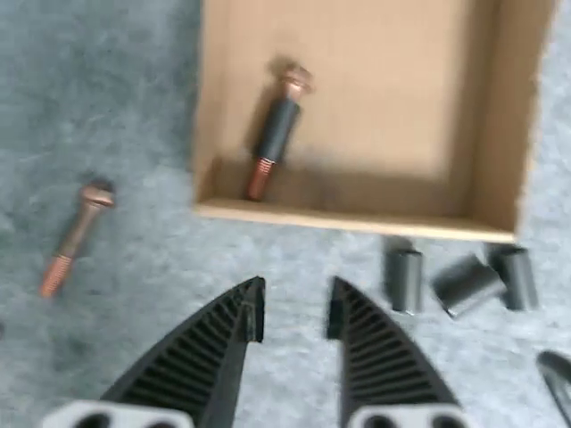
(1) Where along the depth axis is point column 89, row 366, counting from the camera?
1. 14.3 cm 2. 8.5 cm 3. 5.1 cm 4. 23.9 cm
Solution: 4. 23.9 cm
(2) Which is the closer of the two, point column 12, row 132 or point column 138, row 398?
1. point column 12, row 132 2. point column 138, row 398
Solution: 2. point column 138, row 398
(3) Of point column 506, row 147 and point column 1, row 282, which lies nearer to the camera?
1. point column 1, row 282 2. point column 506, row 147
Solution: 2. point column 506, row 147
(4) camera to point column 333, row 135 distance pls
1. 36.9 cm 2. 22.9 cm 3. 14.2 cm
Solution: 2. 22.9 cm
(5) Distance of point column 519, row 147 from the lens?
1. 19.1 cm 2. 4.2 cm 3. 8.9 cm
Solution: 1. 19.1 cm
